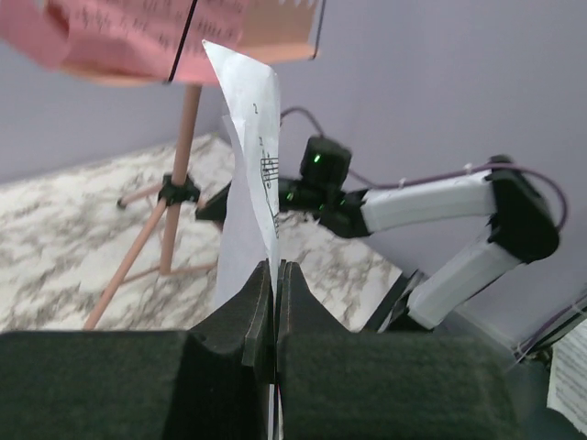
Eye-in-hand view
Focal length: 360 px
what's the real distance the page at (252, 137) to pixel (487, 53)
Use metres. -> ~0.735 m
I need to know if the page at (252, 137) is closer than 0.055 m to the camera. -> no
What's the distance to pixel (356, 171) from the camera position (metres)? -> ~0.937 m
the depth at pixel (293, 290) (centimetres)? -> ~10.7 cm
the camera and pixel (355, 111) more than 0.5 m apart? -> yes
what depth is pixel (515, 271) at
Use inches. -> ~31.5 in
